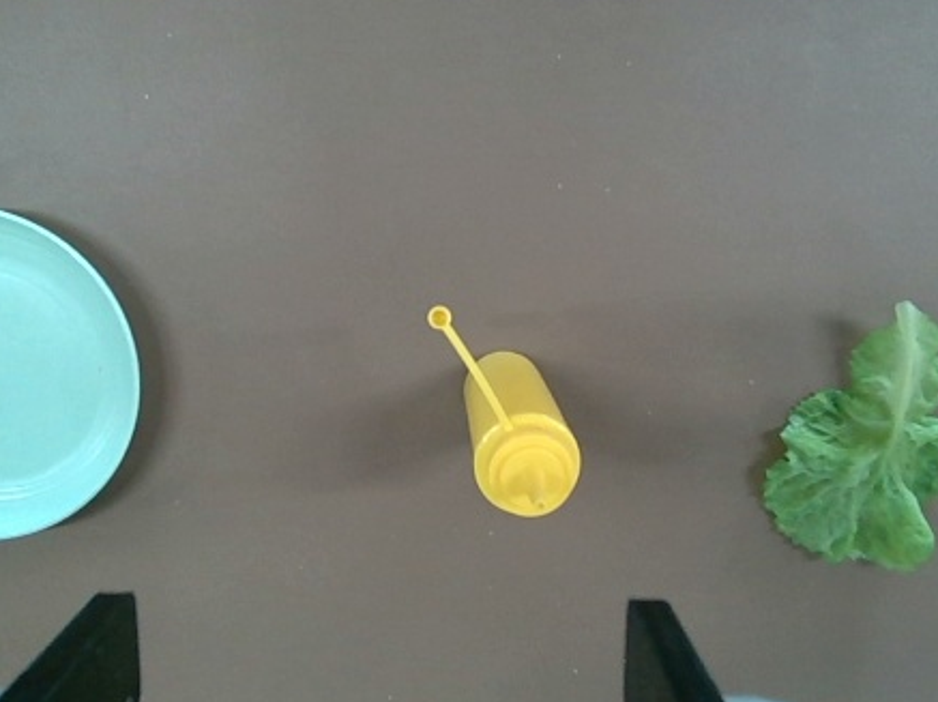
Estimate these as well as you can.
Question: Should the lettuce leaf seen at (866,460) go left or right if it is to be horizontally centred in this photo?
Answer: left

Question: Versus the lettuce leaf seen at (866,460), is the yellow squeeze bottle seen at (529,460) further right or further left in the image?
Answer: left

